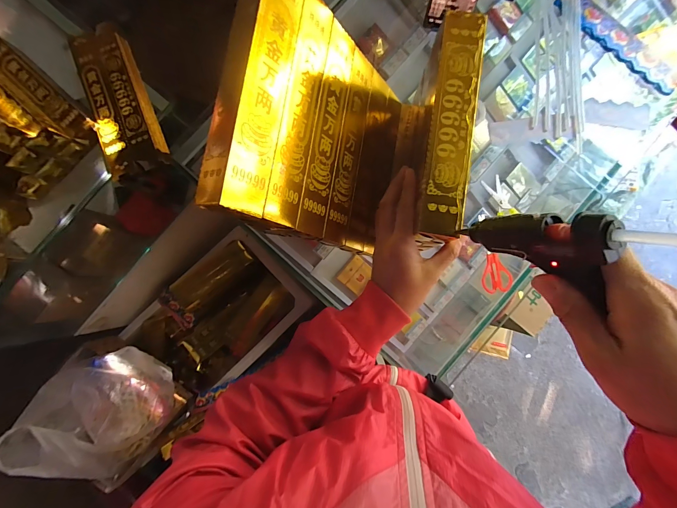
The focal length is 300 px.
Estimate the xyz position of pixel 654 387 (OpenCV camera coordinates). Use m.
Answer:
(0.173, 0.073, 0.164)

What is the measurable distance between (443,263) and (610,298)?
14.4 centimetres

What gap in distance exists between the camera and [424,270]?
31.3 cm

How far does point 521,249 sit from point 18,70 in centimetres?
77.3

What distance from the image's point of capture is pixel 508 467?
125.7 centimetres

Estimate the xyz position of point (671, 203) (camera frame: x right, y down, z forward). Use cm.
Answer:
(139.2, -21.1, 125.1)

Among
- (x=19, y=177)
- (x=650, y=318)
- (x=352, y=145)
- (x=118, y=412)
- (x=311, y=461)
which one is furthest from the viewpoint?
(x=118, y=412)

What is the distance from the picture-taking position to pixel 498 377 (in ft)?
4.137

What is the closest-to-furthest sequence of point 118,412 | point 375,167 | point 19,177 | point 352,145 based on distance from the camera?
point 352,145, point 375,167, point 19,177, point 118,412

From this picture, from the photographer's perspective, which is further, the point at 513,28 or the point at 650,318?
the point at 513,28

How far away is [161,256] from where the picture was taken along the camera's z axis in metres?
0.828

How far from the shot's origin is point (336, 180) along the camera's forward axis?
345 millimetres

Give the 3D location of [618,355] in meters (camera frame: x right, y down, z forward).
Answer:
(0.165, 0.059, 0.176)

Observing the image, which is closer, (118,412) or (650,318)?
(650,318)

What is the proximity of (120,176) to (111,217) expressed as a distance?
0.680 ft

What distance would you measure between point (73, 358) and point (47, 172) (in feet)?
1.785

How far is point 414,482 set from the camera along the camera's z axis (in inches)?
8.34

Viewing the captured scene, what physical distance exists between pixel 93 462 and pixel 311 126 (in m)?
0.903

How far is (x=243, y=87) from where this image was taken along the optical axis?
0.243m

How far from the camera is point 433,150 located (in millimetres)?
295

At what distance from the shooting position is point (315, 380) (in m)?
0.304

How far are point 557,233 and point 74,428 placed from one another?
1057 mm

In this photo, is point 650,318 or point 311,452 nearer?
point 650,318
